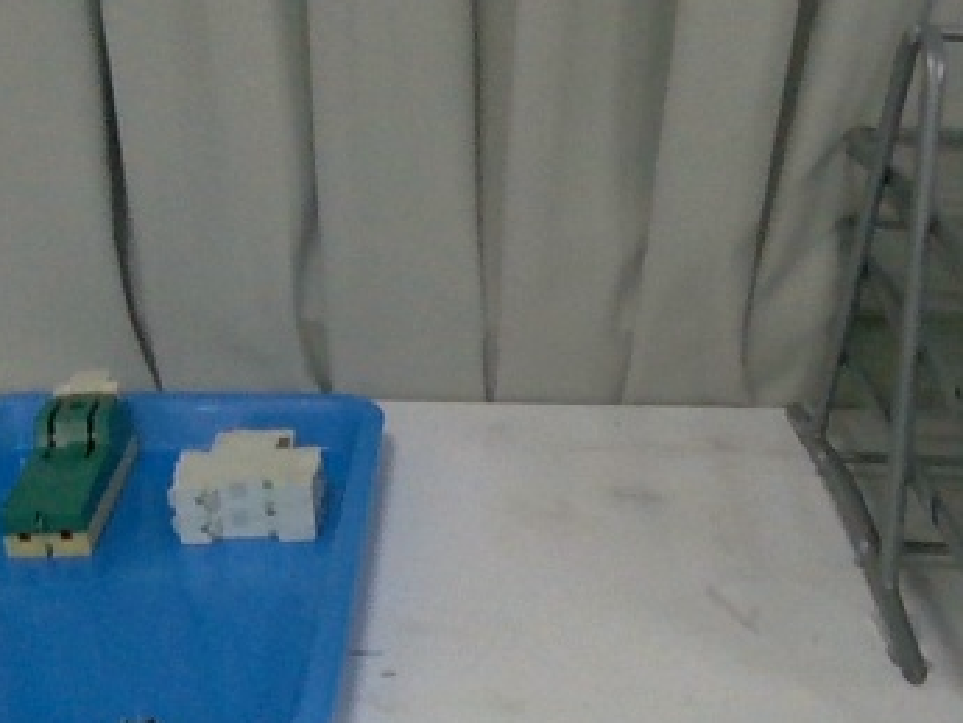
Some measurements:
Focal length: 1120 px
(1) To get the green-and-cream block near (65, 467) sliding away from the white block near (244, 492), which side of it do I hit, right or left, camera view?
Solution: right
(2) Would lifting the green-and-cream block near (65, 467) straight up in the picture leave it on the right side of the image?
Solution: no
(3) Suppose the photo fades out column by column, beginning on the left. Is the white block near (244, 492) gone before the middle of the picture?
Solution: yes
